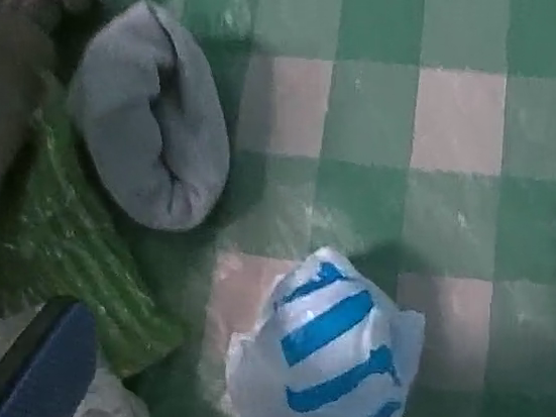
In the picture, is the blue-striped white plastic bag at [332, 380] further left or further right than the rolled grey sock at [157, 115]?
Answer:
Right.
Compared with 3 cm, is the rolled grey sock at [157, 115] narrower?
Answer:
No.
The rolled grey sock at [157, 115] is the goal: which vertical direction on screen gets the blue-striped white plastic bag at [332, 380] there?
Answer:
Up.
